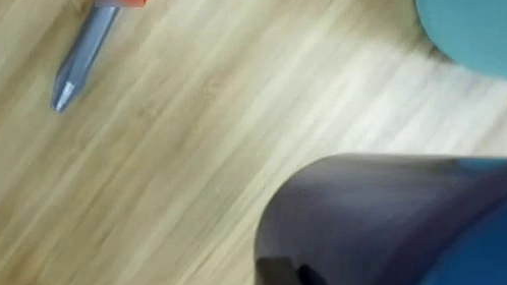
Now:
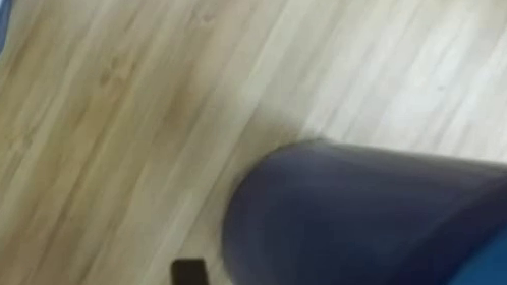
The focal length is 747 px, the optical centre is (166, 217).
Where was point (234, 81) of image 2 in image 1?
[225, 128]
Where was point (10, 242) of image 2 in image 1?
[57, 211]
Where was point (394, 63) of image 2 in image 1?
[332, 132]
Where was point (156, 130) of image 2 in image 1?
[167, 152]
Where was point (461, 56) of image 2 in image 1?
[378, 134]
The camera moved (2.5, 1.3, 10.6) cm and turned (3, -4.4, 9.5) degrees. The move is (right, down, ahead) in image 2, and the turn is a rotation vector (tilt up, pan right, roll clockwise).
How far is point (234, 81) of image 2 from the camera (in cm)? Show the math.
Match in image 1: (225, 128)
Lens distortion: small
Corrected for the turn = (225, 128) rotated by (-3, 4.4, -9.5) degrees = (270, 153)
Parallax in y = 153 − 81 = 72 px
Pixels from centre = 153 − 217 = -64 px
Depth = (focal length × move down − pixels from centre × move ahead) ÷ parallax = (747 × 1.3 − (-64) × 10.6) ÷ 72 = (971.1 − (-678.4)) ÷ 72 = 1649.5 ÷ 72 = 22.9 cm
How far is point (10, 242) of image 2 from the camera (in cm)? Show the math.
Match in image 1: (57, 211)
Lens distortion: small
Corrected for the turn = (57, 211) rotated by (-3, 4.4, -9.5) degrees = (118, 263)
Parallax in x = 118 − 10 = 108 px
Pixels from centre = 118 − 166 = -48 px
Depth = (focal length × move right − pixels from centre × move ahead) ÷ parallax = (747 × 2.5 − (-48) × 10.6) ÷ 108 = (1867.5 − (-508.8)) ÷ 108 = 2376.3 ÷ 108 = 22.0 cm
